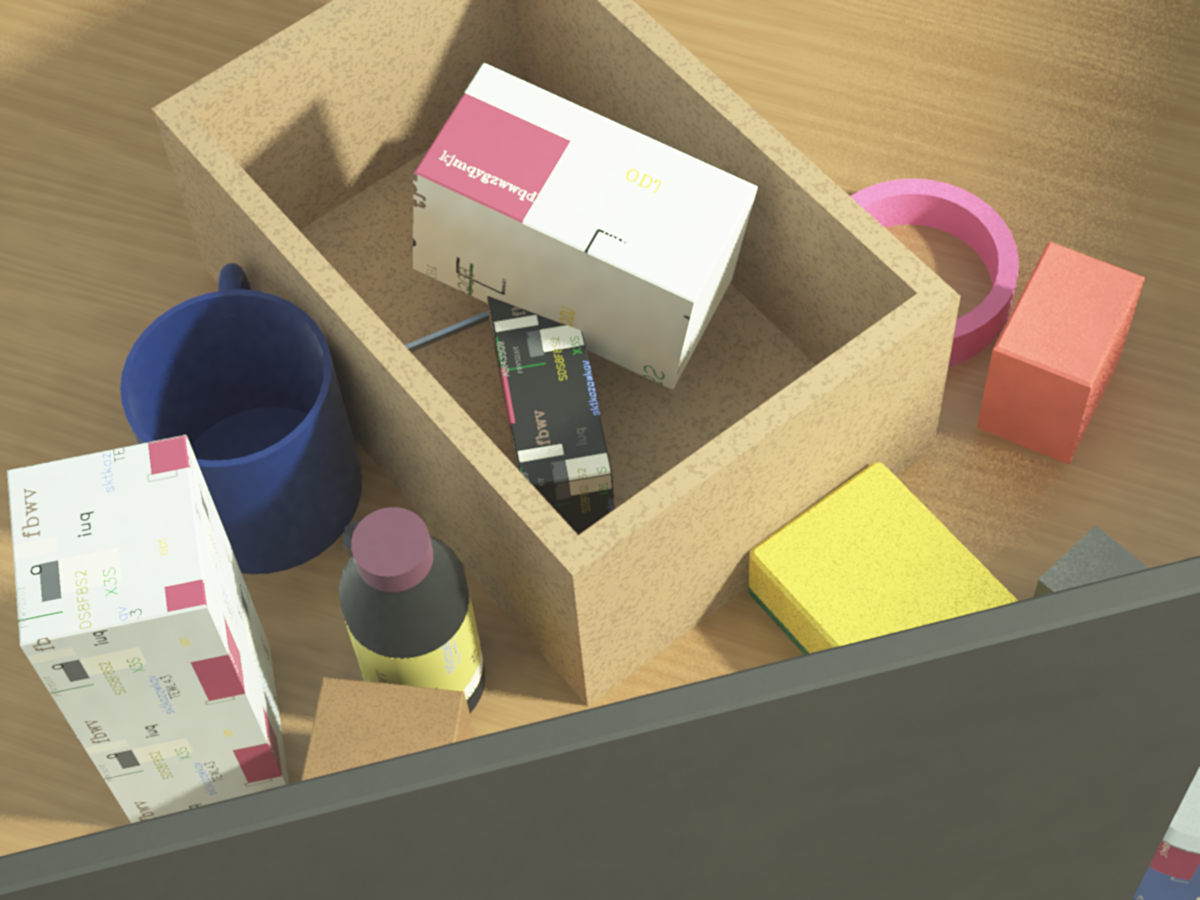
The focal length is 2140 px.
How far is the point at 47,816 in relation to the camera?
0.896m

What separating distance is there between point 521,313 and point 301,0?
278mm

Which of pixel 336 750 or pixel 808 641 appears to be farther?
pixel 808 641

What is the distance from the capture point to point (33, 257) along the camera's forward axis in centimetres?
104.7

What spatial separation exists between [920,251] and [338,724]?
0.376 meters

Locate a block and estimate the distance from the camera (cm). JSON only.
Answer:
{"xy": [1058, 352], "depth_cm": 91.4}

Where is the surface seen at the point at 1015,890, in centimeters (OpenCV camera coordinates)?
(11.3, 12.0, 58.3)

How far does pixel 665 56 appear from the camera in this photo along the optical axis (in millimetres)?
939

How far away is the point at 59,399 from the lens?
1004 mm

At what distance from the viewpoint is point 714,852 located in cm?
49.8

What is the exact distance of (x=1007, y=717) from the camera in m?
0.473

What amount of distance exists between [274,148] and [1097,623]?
630 mm

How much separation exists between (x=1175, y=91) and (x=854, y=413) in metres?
0.312

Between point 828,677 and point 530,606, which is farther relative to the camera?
point 530,606

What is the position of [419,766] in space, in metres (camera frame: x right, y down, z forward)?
(-0.036, 0.063, 0.427)

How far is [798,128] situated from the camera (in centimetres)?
106.9

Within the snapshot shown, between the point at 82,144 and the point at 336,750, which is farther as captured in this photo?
the point at 82,144

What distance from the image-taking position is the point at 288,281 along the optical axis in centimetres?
91.2
